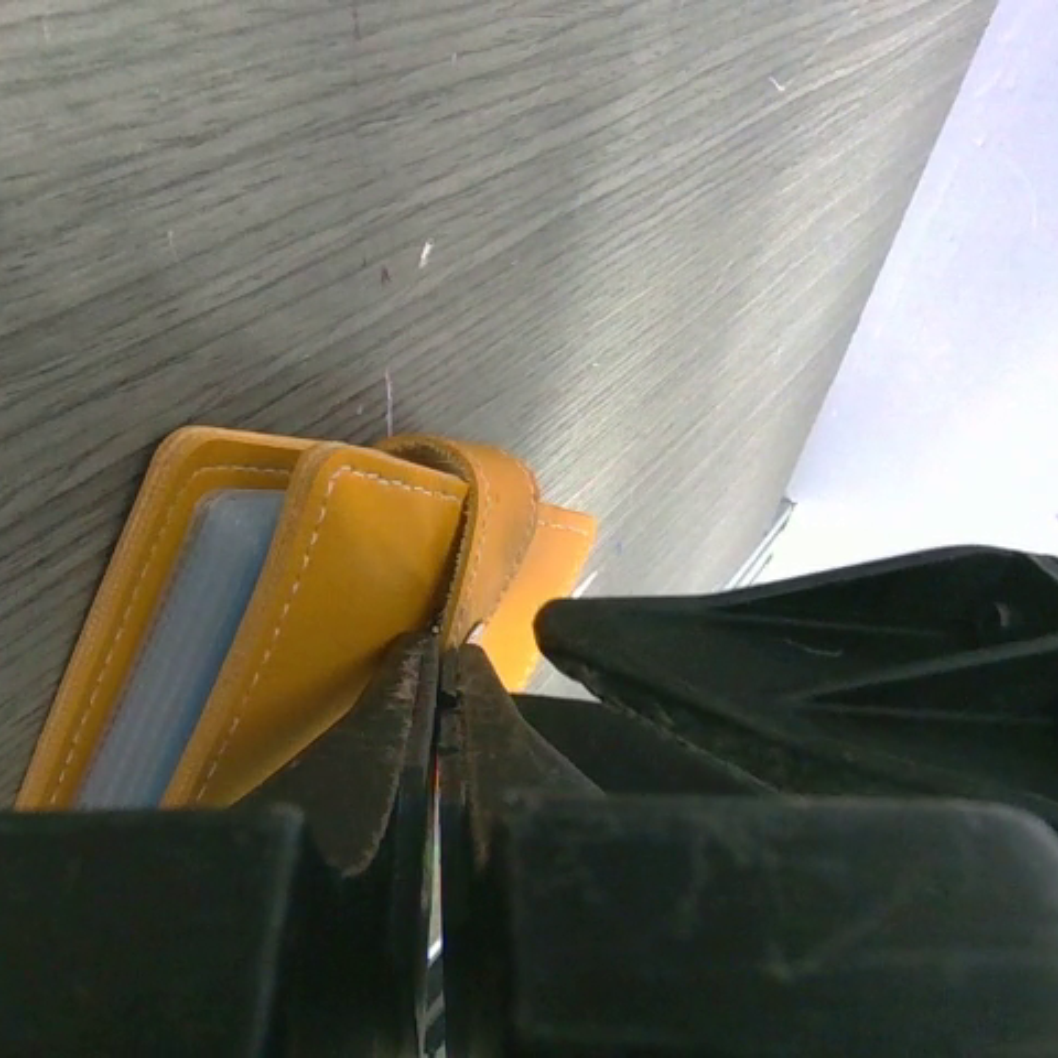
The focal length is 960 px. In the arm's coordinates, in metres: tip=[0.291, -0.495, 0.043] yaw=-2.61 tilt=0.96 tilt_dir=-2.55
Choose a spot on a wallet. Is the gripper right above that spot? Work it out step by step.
Wallet: pixel (307, 549)
Where the gripper would land: (431, 649)
Error right in the image ≈ -0.020 m
Error up in the image ≈ 0.039 m
Image right, in the arm's axes = (cos(yaw), sin(yaw)) = (cos(-2.61), sin(-2.61)) = (-0.862, -0.507)
Image up, in the arm's axes = (-sin(yaw), cos(yaw)) = (0.507, -0.862)
Move = error right × image right + error up × image up = -0.020 × (-0.862, -0.507) + 0.039 × (0.507, -0.862) = (0.037, -0.023) m
Target = tip + move = (0.291, -0.495) + (0.037, -0.023) = (0.328, -0.518) m
Distance to move = √(0.037² + (-0.023)²) = 0.044 m
Lined up (within 0.02 m)? 0.044 ≥ 0.02, so no
